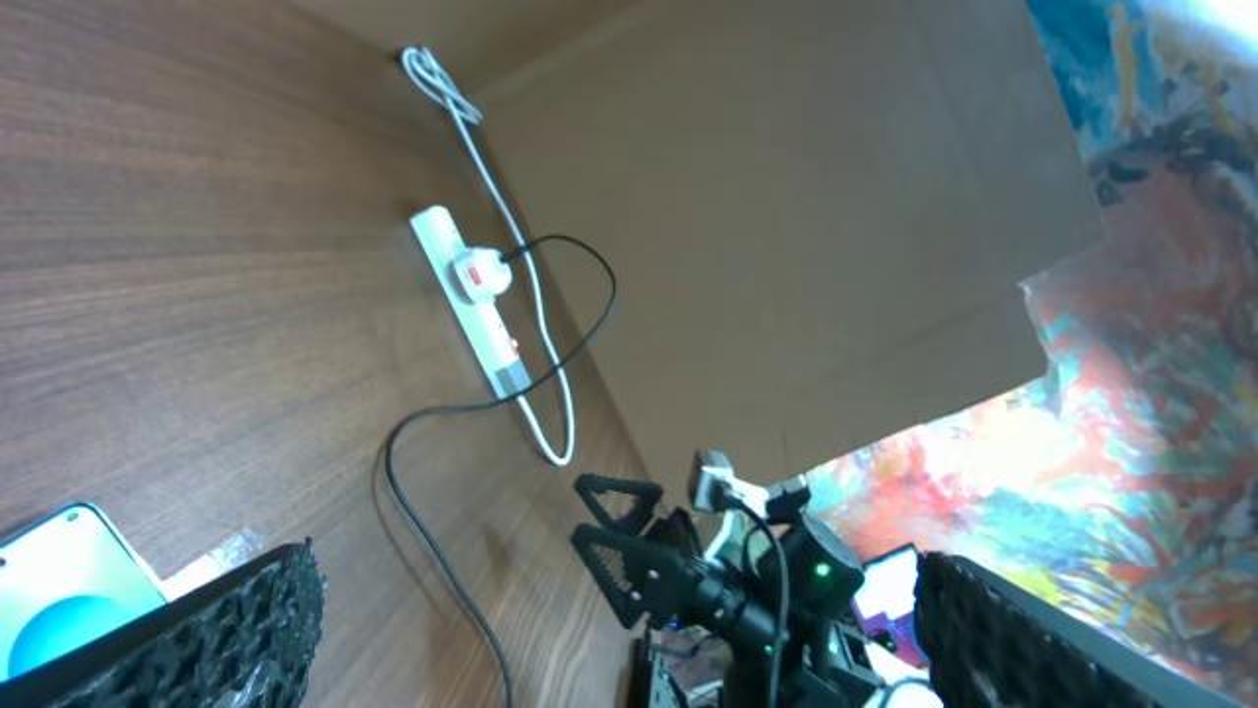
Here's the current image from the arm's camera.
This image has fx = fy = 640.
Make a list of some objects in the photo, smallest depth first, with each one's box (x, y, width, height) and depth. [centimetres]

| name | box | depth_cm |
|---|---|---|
| white power plug | [450, 248, 63, 57] | 60.2 |
| white power strip | [411, 206, 120, 193] | 62.2 |
| white power strip | [401, 47, 175, 419] | 79.1 |
| colorful painting | [810, 0, 448, 706] | 261.2 |

